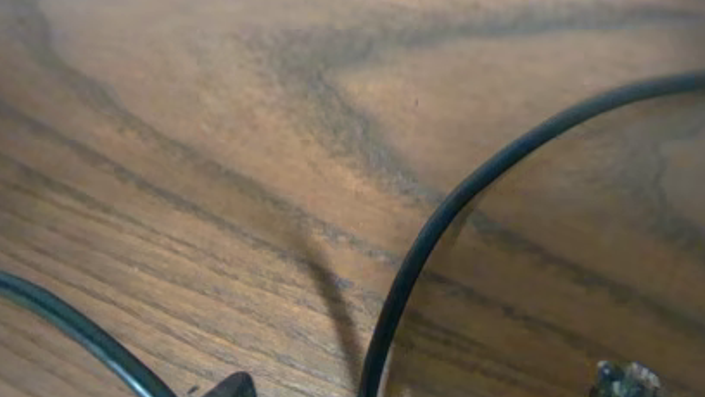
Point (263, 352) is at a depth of 147 millimetres.
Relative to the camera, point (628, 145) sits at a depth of 133 millimetres.
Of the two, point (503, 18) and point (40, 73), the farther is point (40, 73).
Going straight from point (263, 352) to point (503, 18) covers 111 millimetres.
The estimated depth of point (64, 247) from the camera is 175 millimetres.
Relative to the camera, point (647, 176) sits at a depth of 130 millimetres.
